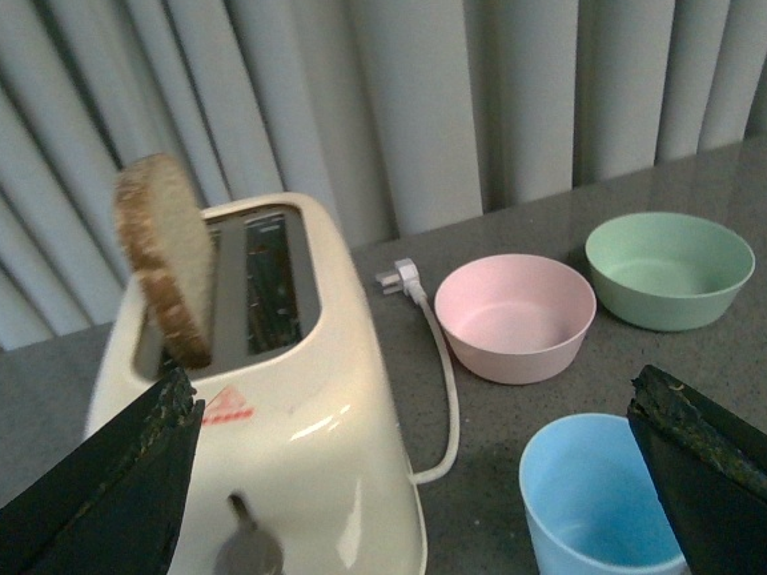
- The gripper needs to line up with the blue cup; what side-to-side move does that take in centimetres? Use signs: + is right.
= 10.6
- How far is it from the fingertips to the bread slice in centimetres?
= 17.9
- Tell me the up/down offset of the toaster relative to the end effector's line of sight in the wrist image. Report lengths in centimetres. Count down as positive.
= 8.3
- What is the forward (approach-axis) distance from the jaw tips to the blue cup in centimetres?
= 10.9
